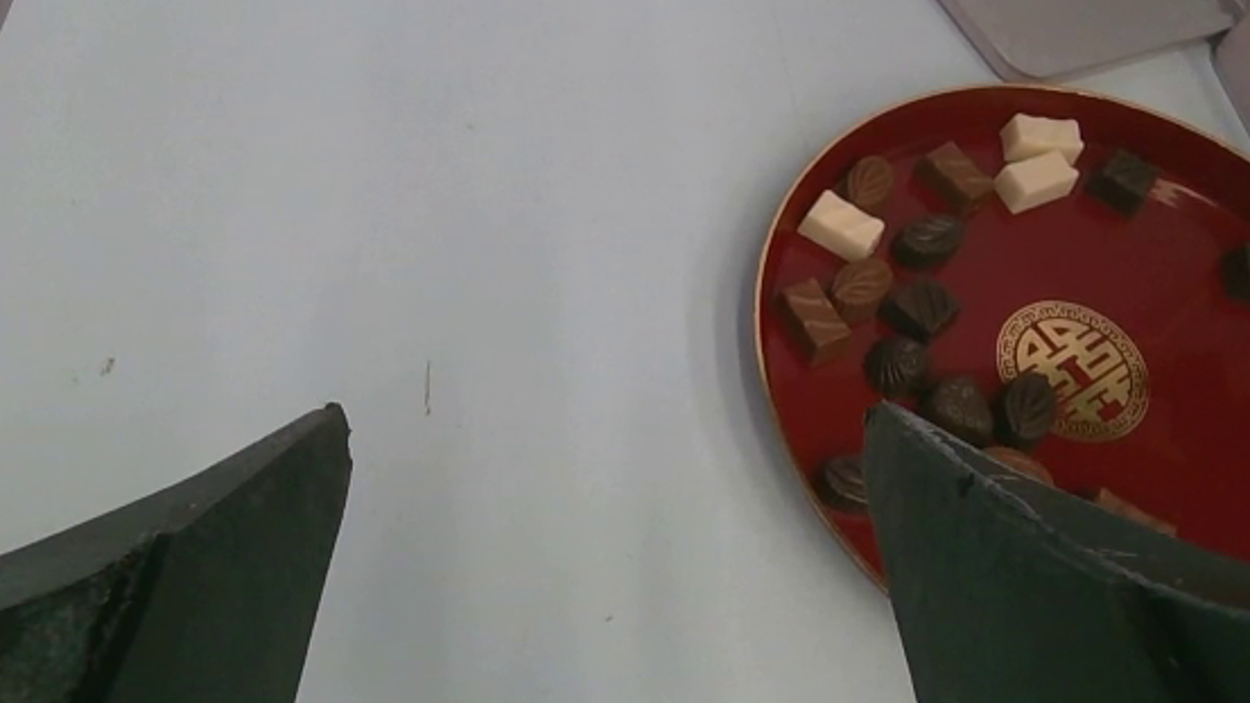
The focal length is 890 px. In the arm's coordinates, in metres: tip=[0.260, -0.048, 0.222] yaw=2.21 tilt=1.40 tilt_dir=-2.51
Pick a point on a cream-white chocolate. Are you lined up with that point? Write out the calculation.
Cream-white chocolate: pixel (835, 224)
Spot straight below the gripper: (588, 648)
Offset right in the image ≈ 0.115 m
Offset up in the image ≈ 0.188 m
Image right, in the arm's axes = (cos(yaw), sin(yaw)) = (cos(2.21), sin(2.21)) = (-0.597, 0.803)
Image up, in the arm's axes = (-sin(yaw), cos(yaw)) = (-0.803, -0.597)
Move = offset right · image right + offset up · image up = 0.115 · (-0.597, 0.803) + 0.188 · (-0.803, -0.597) = (-0.220, -0.020) m
New position = tip + move = (0.260, -0.048) + (-0.220, -0.020) = (0.040, -0.068) m
Distance to move = √((-0.220)² + (-0.020)²) = 0.221 m
Lined up (within 0.02 m)? 0.221 ≥ 0.02, so no
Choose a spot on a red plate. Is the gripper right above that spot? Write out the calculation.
Red plate: pixel (1210, 423)
Spot straight below the gripper: (588, 648)
Offset right in the image ≈ 0.276 m
Offset up in the image ≈ 0.094 m
Image right, in the arm's axes = (cos(yaw), sin(yaw)) = (cos(2.21), sin(2.21)) = (-0.597, 0.803)
Image up, in the arm's axes = (-sin(yaw), cos(yaw)) = (-0.803, -0.597)
Move = offset right · image right + offset up · image up = 0.276 · (-0.597, 0.803) + 0.094 · (-0.803, -0.597) = (-0.240, 0.166) m
New position = tip + move = (0.260, -0.048) + (-0.240, 0.166) = (0.020, 0.118) m
Distance to move = √((-0.240)² + 0.166²) = 0.292 m
Lined up (within 0.02 m)? 0.292 ≥ 0.02, so no
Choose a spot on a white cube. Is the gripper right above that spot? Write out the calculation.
White cube: pixel (1029, 136)
Spot straight below the gripper: (588, 648)
Offset right in the image ≈ 0.221 m
Offset up in the image ≈ 0.243 m
Image right, in the arm's axes = (cos(yaw), sin(yaw)) = (cos(2.21), sin(2.21)) = (-0.597, 0.803)
Image up, in the arm's axes = (-sin(yaw), cos(yaw)) = (-0.803, -0.597)
Move = offset right · image right + offset up · image up = 0.221 · (-0.597, 0.803) + 0.243 · (-0.803, -0.597) = (-0.327, 0.032) m
New position = tip + move = (0.260, -0.048) + (-0.327, 0.032) = (-0.067, -0.016) m
Distance to move = √((-0.327)² + 0.032²) = 0.329 m
Lined up (within 0.02 m)? 0.329 ≥ 0.02, so no
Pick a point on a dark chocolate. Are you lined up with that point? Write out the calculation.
Dark chocolate: pixel (918, 310)
Spot straight below the gripper: (588, 648)
Offset right in the image ≈ 0.146 m
Offset up in the image ≈ 0.142 m
Image right, in the arm's axes = (cos(yaw), sin(yaw)) = (cos(2.21), sin(2.21)) = (-0.597, 0.803)
Image up, in the arm's axes = (-sin(yaw), cos(yaw)) = (-0.803, -0.597)
Move = offset right · image right + offset up · image up = 0.146 · (-0.597, 0.803) + 0.142 · (-0.803, -0.597) = (-0.201, 0.032) m
New position = tip + move = (0.260, -0.048) + (-0.201, 0.032) = (0.059, -0.016) m
Distance to move = √((-0.201)² + 0.032²) = 0.204 m
Lined up (within 0.02 m)? 0.204 ≥ 0.02, so no
